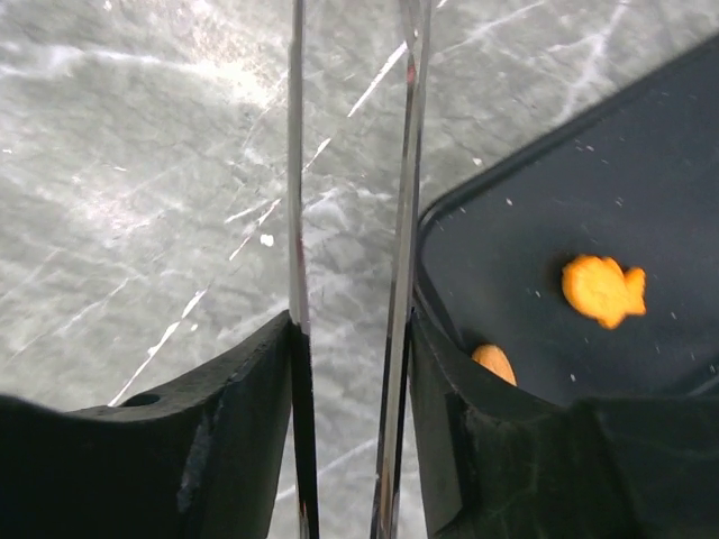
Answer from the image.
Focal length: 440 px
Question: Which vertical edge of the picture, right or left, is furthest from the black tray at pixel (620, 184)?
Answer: Left.

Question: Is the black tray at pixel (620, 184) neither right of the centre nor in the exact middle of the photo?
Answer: No.

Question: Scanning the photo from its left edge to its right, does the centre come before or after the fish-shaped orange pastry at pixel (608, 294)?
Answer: Before.

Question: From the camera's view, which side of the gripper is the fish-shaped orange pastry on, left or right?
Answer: Right.

